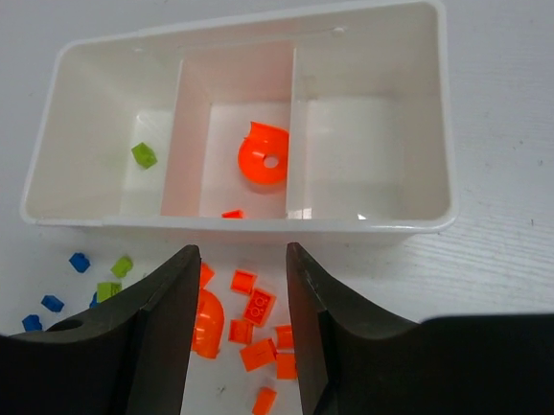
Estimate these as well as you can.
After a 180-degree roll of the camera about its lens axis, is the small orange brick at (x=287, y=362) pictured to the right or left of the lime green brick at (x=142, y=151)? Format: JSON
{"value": "left"}
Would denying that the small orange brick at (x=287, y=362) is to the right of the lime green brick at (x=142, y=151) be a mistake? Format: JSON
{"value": "yes"}
